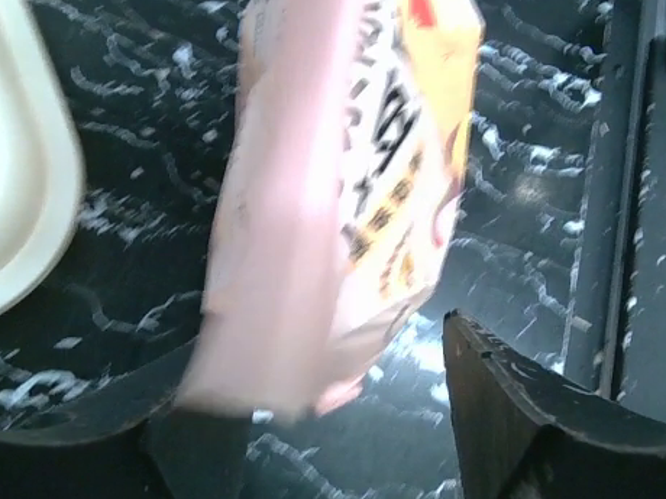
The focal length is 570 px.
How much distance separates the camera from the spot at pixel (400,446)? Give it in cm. 32.8 cm.
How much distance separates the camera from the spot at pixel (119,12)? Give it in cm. 35.6 cm.
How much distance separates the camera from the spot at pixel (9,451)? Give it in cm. 4.4 cm.
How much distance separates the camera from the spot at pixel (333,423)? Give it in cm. 32.4 cm.
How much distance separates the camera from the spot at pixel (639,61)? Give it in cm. 44.4 cm.
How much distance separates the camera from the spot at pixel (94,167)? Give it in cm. 33.2 cm.
